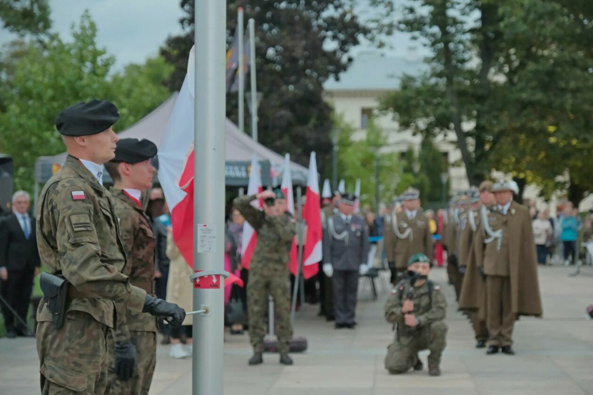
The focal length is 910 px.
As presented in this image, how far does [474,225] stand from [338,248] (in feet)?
8.02

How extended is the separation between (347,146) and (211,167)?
61617 millimetres

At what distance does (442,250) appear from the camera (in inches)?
1320

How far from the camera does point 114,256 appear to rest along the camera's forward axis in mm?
4418

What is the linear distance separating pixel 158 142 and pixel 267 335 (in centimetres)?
342

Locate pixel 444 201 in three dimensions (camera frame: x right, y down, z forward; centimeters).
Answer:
(1264, 34, 7775)

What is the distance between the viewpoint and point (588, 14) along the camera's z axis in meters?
21.3

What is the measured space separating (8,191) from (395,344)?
4740 mm

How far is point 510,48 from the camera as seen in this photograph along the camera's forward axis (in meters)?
31.1

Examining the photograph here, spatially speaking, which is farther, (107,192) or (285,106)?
(285,106)

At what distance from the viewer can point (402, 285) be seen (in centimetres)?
995

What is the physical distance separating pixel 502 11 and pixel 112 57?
23508 millimetres

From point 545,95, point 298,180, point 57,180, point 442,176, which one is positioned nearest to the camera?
point 57,180

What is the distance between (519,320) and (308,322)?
356 centimetres

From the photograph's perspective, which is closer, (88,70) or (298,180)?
(298,180)

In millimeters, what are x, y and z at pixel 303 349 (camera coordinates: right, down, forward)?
(95, 1972, 11758)

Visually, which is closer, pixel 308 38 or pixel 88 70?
pixel 308 38

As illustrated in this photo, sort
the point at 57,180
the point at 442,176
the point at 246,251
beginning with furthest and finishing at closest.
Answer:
the point at 442,176 > the point at 246,251 > the point at 57,180

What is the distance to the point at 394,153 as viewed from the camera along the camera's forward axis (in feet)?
248

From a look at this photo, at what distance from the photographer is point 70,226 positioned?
163 inches

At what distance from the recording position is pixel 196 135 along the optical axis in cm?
526

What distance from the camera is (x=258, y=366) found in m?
10.5

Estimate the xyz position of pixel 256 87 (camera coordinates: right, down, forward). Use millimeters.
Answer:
(-1617, -4469, 36906)
